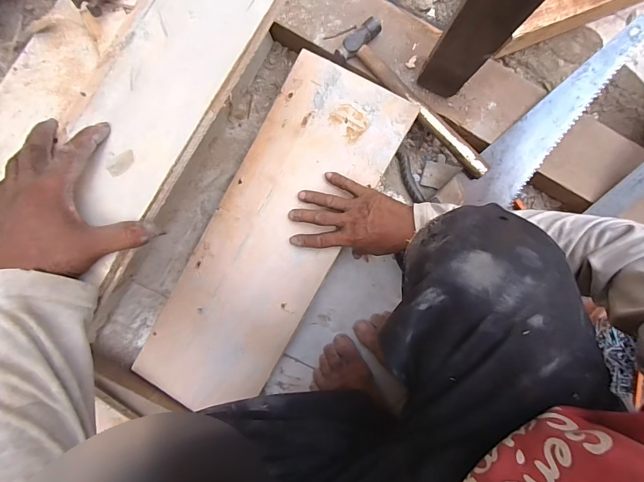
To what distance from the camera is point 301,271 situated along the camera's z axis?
522 mm

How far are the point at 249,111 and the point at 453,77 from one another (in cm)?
32.2

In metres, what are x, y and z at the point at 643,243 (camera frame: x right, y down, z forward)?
(0.296, 0.003, 0.317)

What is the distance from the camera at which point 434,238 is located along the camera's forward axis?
0.864 feet

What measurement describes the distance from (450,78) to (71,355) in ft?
1.786

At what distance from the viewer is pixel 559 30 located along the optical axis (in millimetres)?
570

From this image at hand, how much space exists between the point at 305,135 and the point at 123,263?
31.2cm

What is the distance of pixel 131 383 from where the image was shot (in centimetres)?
53.5

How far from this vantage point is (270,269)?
1.718 feet

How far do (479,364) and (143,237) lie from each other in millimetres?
309

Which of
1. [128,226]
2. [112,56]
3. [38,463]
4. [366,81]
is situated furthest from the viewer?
[366,81]

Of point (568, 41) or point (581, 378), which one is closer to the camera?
point (581, 378)

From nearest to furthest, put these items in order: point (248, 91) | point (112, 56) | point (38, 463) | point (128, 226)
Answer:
point (38, 463) → point (128, 226) → point (112, 56) → point (248, 91)

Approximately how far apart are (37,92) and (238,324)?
444 mm

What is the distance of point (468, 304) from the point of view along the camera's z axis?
23.1 cm

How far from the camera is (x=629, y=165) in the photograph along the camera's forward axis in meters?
0.536

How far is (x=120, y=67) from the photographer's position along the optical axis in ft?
1.166

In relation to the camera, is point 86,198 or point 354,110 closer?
point 86,198

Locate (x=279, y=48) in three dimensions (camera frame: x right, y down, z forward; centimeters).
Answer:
(-7.0, -32.2, 57.4)

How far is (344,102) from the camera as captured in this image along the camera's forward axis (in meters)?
0.518

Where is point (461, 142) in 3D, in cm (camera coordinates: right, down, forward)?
(21.2, -14.9, 52.2)

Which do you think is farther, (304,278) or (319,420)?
(304,278)

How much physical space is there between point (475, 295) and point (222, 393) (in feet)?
1.443
